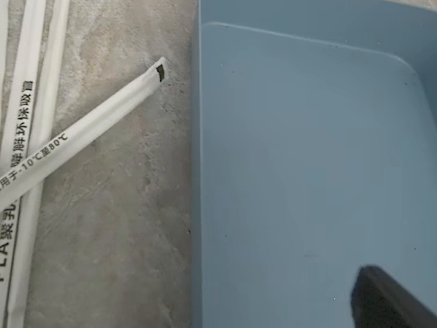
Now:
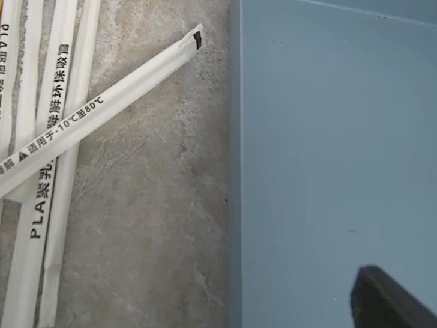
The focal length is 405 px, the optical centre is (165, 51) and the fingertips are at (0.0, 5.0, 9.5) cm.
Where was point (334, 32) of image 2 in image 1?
[289, 61]
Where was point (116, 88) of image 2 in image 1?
[81, 123]
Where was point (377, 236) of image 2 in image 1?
[331, 256]
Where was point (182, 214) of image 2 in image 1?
[147, 247]
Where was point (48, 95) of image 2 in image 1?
[11, 133]
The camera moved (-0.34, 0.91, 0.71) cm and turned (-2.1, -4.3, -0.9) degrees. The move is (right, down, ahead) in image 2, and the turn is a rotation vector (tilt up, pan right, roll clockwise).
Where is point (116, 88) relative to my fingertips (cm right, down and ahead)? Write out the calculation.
In image 1: (81, 123)
Lens distortion: small, but non-square pixels can throw off triangulation
Depth by eye ≈ 20.3 cm
Right of the camera ≈ -2.4 cm
Down from the camera ≈ 1.7 cm
Offset = (right, down, depth) - fingertips = (-2.4, 1.7, 20.3) - (0.0, 5.0, 9.5) = (-2.4, -3.3, 10.8) cm
If I closed now, would that point be between the fingertips? no
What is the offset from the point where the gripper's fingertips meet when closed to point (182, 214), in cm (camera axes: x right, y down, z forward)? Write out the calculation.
In image 1: (147, 247)
Lens distortion: small, but non-square pixels can throw off triangulation
Depth by eye ≈ 18.6 cm
Right of the camera ≈ 0.8 cm
Down from the camera ≈ 7.0 cm
Offset = (right, down, depth) - fingertips = (0.8, 7.0, 18.6) - (0.0, 5.0, 9.5) = (0.8, 2.0, 9.1) cm
If I closed now, would that point be between the fingertips? no
